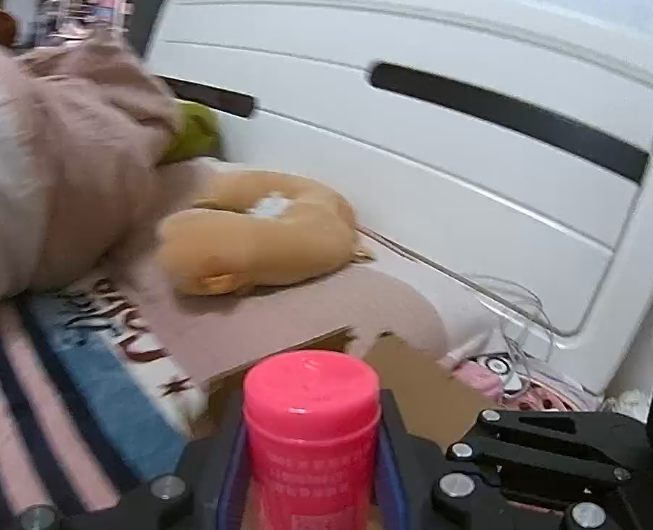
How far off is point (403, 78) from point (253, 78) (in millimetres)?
398

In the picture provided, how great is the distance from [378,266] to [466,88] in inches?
13.59

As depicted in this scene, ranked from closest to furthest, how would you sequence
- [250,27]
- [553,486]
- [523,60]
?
[553,486]
[523,60]
[250,27]

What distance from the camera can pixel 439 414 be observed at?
12.89 inches

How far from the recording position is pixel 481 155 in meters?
0.688

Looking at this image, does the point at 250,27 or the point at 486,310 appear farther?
the point at 250,27

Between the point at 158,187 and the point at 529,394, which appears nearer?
the point at 529,394

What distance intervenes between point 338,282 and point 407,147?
1.039ft

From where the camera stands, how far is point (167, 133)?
671mm

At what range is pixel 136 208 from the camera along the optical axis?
1.987 feet

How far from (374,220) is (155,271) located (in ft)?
1.333

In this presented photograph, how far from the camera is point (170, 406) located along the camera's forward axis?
1.472 ft

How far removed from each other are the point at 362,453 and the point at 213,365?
0.415 metres

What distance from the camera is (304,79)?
894 mm

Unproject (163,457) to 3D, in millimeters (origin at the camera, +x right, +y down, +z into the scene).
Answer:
(-158, 187, 384)

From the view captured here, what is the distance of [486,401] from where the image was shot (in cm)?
31.8

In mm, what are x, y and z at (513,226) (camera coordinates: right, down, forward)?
(297, -64, 665)

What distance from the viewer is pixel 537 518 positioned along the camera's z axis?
71mm

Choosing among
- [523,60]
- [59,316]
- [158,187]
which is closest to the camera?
[59,316]

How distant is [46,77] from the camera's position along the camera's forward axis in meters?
0.535

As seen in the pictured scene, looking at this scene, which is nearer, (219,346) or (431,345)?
(219,346)

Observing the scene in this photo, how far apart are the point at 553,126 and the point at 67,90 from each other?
2.349 feet

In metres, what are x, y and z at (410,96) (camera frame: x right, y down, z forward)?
(0.151, -0.304, 0.754)
